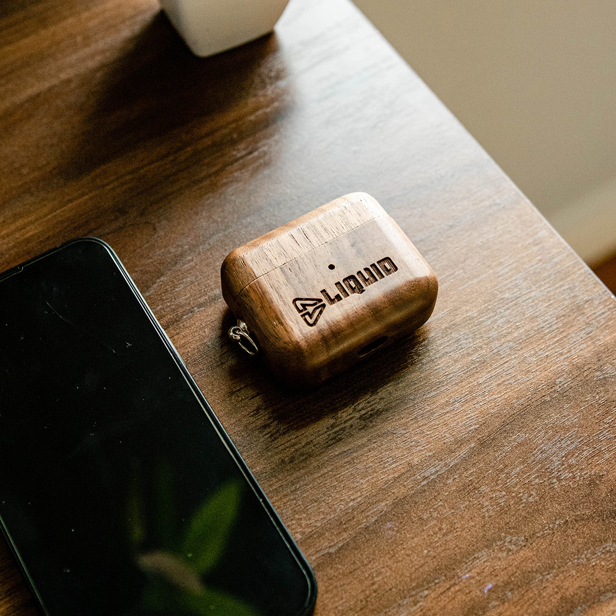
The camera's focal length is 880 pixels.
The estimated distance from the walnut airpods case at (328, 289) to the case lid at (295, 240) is 2 cm.
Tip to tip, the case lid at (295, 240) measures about 6 cm.
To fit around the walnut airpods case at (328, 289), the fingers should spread 7 cm.
